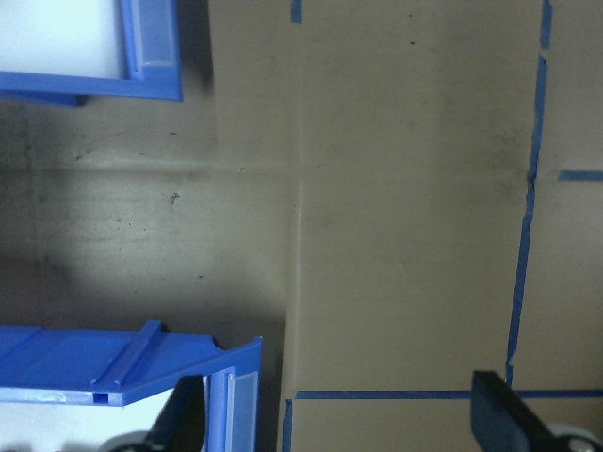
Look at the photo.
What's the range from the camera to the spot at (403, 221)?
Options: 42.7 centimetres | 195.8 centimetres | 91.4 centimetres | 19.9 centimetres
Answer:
42.7 centimetres
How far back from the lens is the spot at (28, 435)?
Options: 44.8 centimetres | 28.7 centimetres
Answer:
44.8 centimetres
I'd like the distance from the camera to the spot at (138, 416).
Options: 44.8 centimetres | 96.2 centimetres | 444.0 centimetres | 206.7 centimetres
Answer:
44.8 centimetres
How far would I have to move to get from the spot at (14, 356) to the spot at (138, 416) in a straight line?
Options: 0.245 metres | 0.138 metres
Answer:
0.138 metres
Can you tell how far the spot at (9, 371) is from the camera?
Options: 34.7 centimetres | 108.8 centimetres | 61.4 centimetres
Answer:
34.7 centimetres
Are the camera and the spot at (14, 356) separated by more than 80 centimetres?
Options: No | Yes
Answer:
No
